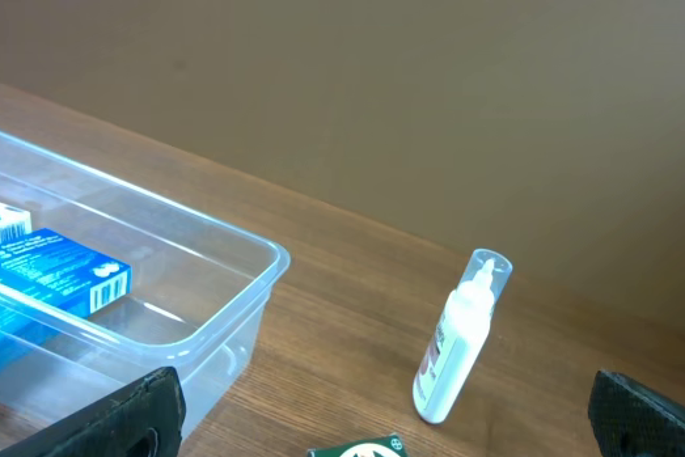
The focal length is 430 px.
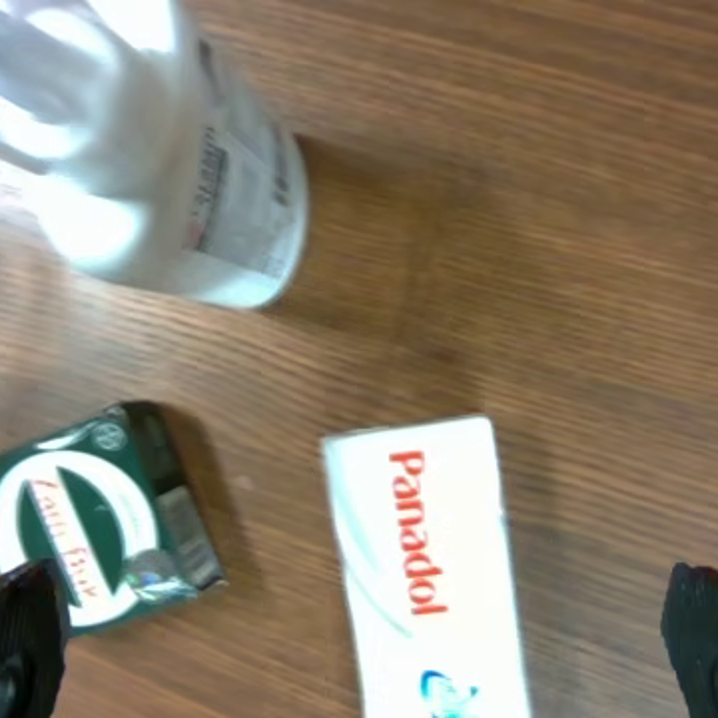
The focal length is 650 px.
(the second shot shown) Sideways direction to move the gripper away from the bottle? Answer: Right.
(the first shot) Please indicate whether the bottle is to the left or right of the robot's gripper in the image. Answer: Right.
